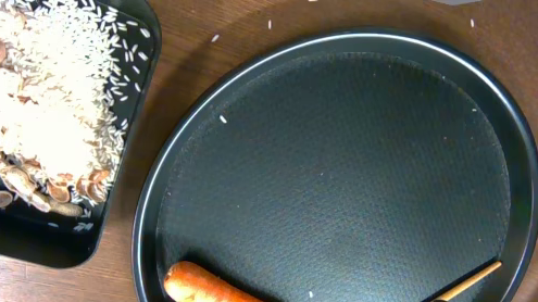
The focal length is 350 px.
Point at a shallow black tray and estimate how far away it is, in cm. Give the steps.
Position in the image: (357, 189)
Edges: (133, 269), (530, 136)
Span in pixels = sqrt((530 - 133)^2 + (269 - 136)^2) = 419 px
Actual span ≈ 34.8 cm
Depth = focal length * actual span / span in pixels = 350 * 34.8 / 419 = 29.1 cm
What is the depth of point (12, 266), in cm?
28.1
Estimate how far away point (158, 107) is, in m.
0.262
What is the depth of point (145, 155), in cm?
27.1
